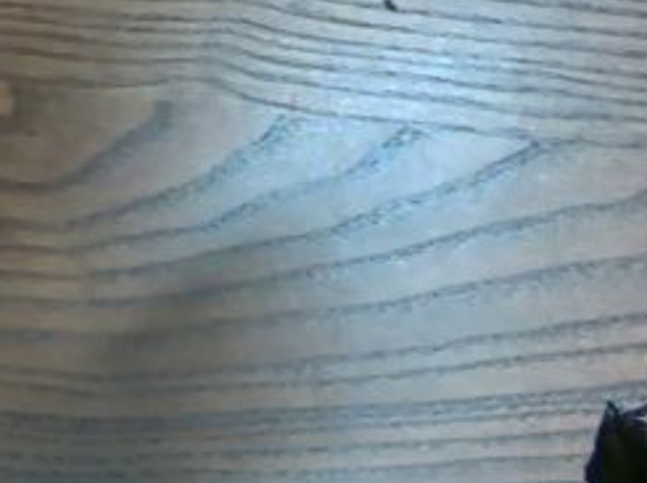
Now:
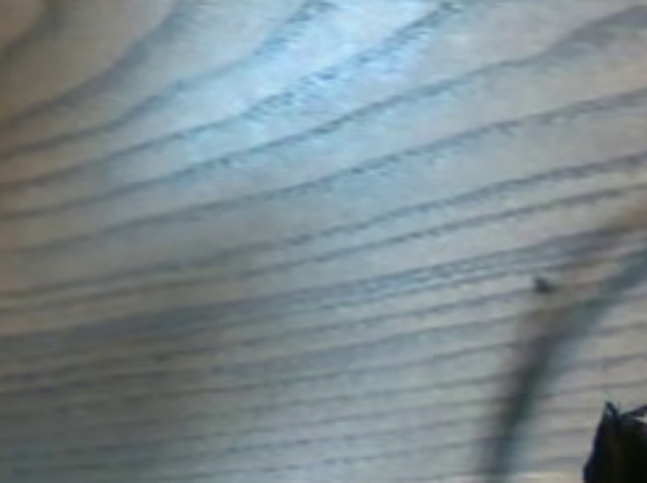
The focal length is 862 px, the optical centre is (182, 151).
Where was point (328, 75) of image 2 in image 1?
[416, 200]
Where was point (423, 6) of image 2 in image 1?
[513, 143]
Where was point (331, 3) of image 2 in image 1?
[425, 132]
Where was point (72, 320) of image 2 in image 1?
[147, 409]
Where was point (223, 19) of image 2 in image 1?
[321, 137]
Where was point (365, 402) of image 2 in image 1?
out of view
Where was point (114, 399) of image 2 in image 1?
out of view
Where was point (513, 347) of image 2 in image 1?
out of view
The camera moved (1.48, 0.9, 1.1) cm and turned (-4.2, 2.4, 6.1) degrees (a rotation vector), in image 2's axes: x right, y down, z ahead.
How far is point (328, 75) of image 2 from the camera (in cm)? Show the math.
Same point in image 1: (416, 200)
Lens distortion: small
Without the rotation = (416, 200) rotated by (4.2, -2.4, -6.1) degrees = (378, 114)
Shift in x = 378 - 328 = 50 px
Pixels from centre = 378 - 182 = 196 px
Depth = (focal length × move right - pixels from centre × move ahead) / shift = (862 × 1.48 - 196 × 1.1) / 50 = (1275.76 - 215.6) / 50 = 1060.16 / 50 = 21.2 cm
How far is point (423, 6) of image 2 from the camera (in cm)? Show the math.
Same point in image 1: (513, 143)
Lens distortion: small
Without the rotation = (513, 143) rotated by (4.2, -2.4, -6.1) degrees = (468, 47)
Shift in x = 468 - 423 = 45 px
Pixels from centre = 468 - 182 = 286 px
Depth = (focal length × move right - pixels from centre × move ahead) / shift = (862 × 1.48 - 286 × 1.1) / 45 = (1275.76 - 314.6) / 45 = 961.16 / 45 = 21.4 cm
